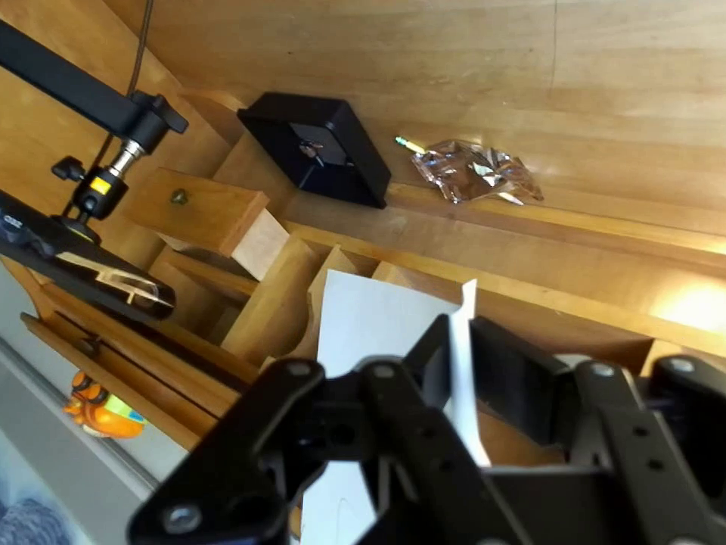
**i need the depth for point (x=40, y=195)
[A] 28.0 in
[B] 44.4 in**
A

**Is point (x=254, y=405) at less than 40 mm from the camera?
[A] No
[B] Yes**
A

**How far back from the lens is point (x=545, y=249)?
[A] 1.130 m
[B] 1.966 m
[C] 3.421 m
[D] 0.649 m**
D

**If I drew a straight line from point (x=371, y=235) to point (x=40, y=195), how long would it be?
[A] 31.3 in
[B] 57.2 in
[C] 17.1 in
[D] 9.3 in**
C

